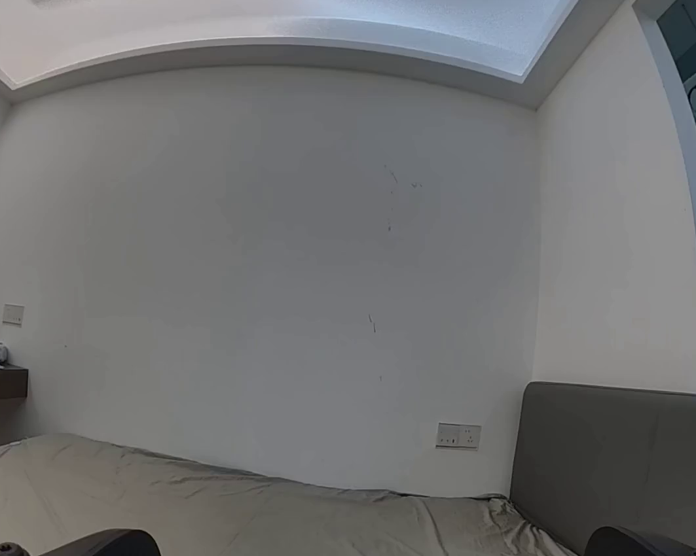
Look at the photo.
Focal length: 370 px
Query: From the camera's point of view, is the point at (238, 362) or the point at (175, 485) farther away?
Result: I'd go with the point at (238, 362).
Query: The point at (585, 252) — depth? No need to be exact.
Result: Close to 1.1 m.
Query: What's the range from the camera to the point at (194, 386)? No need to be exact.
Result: About 1.4 m from the camera.
